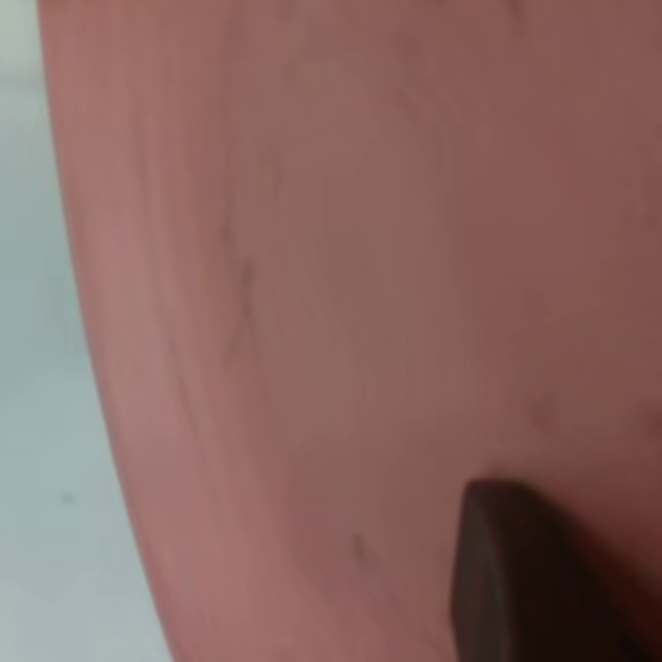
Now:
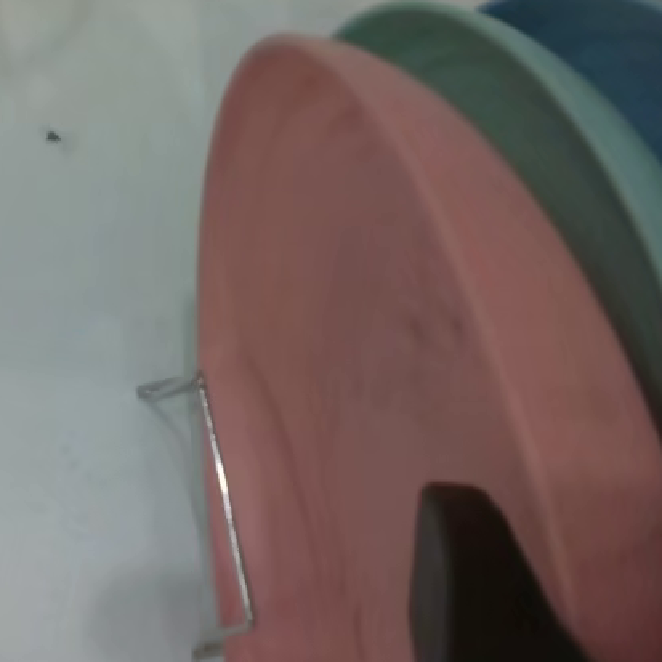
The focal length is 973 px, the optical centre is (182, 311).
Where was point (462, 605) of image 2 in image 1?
on the gripper
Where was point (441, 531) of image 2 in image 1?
on the gripper
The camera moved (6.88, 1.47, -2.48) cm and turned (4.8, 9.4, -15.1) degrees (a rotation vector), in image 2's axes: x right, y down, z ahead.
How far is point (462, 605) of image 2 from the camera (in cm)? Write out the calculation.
In image 1: it moves with the camera, so can't triangulate
Estimated depth ≈ 9.6 cm
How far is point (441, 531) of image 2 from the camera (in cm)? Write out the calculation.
In image 1: it moves with the camera, so can't triangulate
Estimated depth ≈ 11.1 cm
